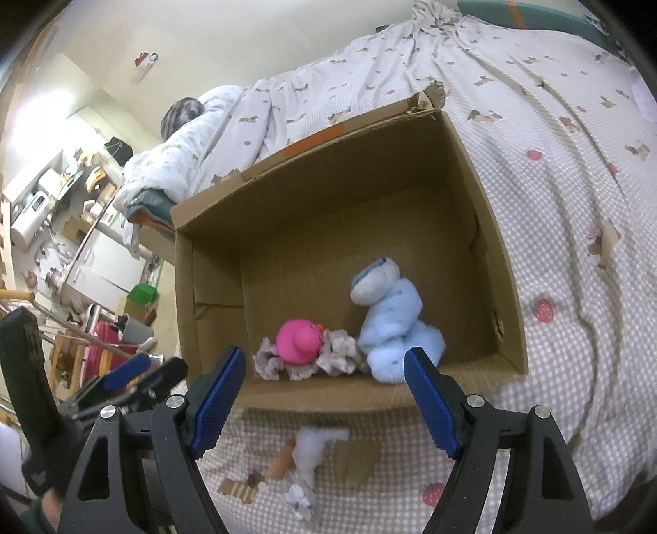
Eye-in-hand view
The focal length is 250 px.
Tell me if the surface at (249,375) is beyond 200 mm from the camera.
Yes
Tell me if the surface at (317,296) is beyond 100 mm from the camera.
Yes
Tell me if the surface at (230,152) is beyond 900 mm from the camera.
No
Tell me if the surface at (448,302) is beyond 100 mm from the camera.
Yes
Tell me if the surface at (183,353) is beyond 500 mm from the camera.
No
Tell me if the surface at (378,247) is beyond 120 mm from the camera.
Yes
